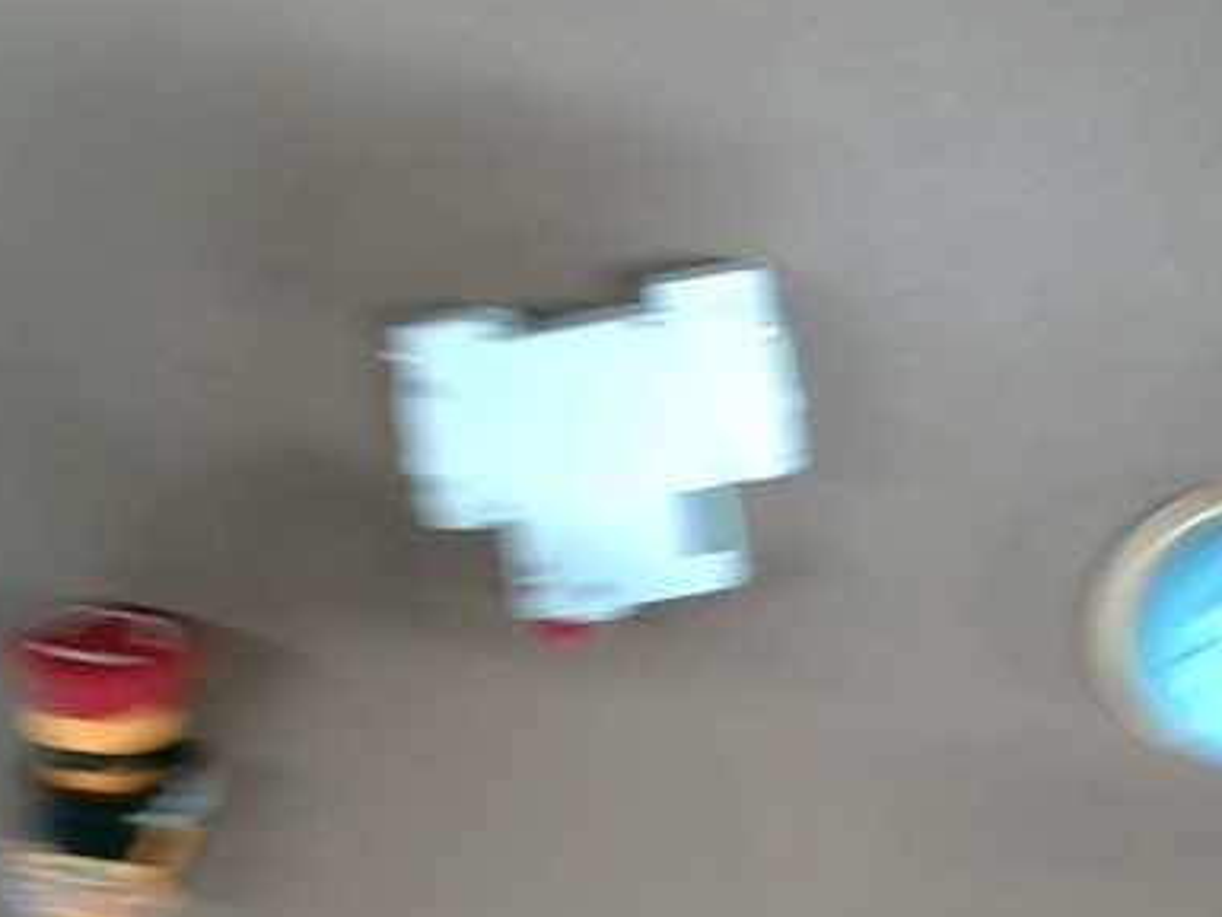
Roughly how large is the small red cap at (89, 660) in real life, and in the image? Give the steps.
True size ≈ 4.2 cm
Edges: (11, 660), (202, 660)
Apparent size = 202 - 11 = 191 px
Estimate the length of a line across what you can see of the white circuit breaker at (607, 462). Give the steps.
True size ≈ 6.3 cm
Edges: (582, 315), (633, 607)
Apparent size = sqrt((633 - 582)^2 + (607 - 315)^2) = 296 px
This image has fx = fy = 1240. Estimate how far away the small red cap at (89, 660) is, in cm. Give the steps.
Distance = focal length * true size / apparent size = 1240 * 4.2 / 191 = 27.3 cm
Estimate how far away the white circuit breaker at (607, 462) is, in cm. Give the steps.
Distance = focal length * true size / apparent size = 1240 * 6.3 / 296 = 26.4 cm
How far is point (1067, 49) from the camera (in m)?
0.26
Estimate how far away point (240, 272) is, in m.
0.28
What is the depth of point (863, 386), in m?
0.29
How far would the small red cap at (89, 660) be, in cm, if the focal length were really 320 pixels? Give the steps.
Distance = focal length * true size / apparent size = 320 * 4.2 / 191 = 7.0 cm
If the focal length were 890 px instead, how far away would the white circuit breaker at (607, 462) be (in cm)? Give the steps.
Distance = focal length * true size / apparent size = 890 * 6.3 / 296 = 18.9 cm
